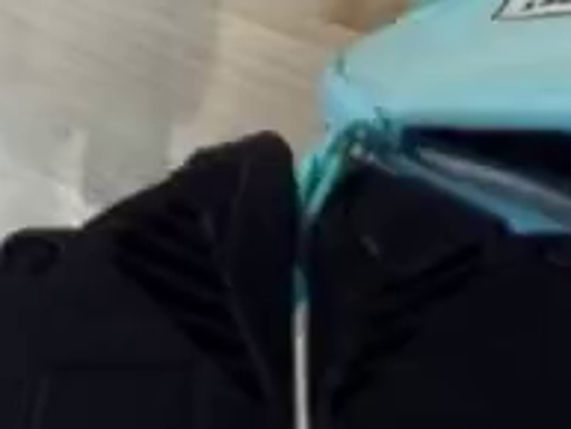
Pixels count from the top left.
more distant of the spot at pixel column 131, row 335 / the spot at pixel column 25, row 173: spot at pixel column 25, row 173
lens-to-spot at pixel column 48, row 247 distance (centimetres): 14.9
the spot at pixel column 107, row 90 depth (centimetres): 40.1
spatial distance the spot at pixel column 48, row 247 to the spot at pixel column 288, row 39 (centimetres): 21.6
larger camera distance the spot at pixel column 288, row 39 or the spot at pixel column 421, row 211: spot at pixel column 288, row 39
